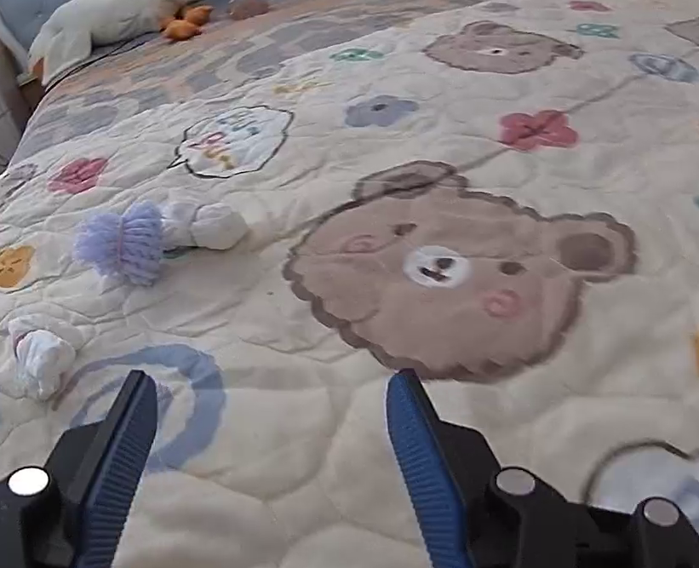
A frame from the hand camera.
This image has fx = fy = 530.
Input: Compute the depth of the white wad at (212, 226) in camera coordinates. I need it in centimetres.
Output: The white wad at (212, 226) sits about 38.7 centimetres away.
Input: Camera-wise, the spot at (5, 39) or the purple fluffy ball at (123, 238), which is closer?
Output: Going with the purple fluffy ball at (123, 238).
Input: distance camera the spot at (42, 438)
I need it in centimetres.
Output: Approximately 27.1 centimetres.
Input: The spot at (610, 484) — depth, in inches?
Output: Estimated at 8.3 inches.
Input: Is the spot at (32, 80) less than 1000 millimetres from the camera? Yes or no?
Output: no
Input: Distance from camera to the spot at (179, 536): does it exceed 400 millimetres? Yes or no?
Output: no
